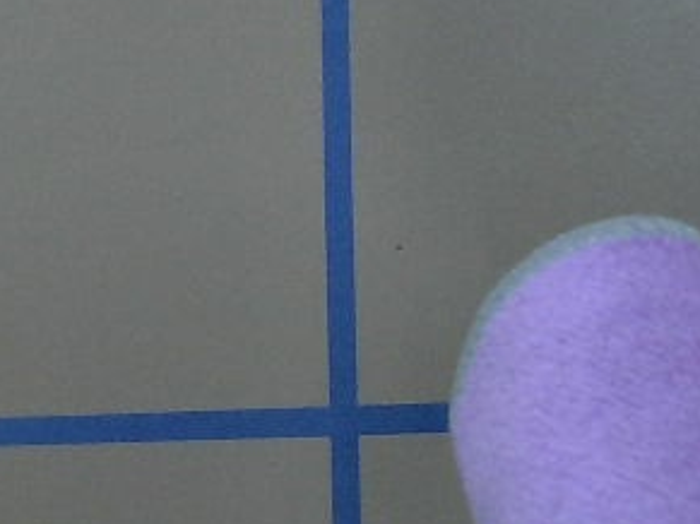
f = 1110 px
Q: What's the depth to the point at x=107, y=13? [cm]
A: 41.6
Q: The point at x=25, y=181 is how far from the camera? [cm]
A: 42.4
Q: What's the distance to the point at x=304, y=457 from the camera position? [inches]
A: 15.2
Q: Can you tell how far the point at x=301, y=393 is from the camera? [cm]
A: 38.7
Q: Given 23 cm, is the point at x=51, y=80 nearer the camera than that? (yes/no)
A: no
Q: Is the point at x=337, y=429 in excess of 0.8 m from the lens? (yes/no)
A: no
